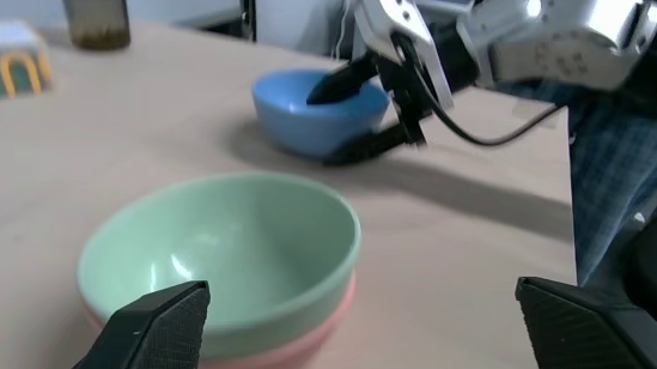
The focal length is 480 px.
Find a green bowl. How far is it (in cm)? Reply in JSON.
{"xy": [271, 240], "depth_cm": 28.1}
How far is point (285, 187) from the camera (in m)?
0.27
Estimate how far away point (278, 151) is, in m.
0.45
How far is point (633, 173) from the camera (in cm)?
86.6
